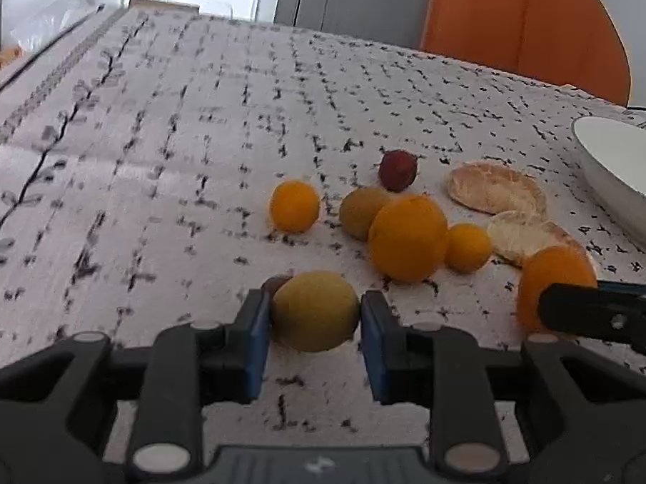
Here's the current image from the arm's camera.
<question>How far back from the lens is the red fruit at pixel (x=400, y=165)? Reply in plain English.</question>
<answer>The camera is separated from the red fruit at pixel (x=400, y=165) by 307mm.</answer>
<question>How far back from the lens is the round yellow-green fruit at pixel (x=317, y=304)? Reply in plain English.</question>
<answer>The camera is separated from the round yellow-green fruit at pixel (x=317, y=304) by 146mm.</answer>
<question>How far back from the lens is the small orange fruit at pixel (x=408, y=230)? Reply in plain English.</question>
<answer>The camera is separated from the small orange fruit at pixel (x=408, y=230) by 228mm.</answer>
<question>Tell me how wide the small orange fruit at pixel (x=408, y=230) is. Reply in plain English.</question>
<answer>To grasp the small orange fruit at pixel (x=408, y=230), the gripper must open about 35mm.</answer>
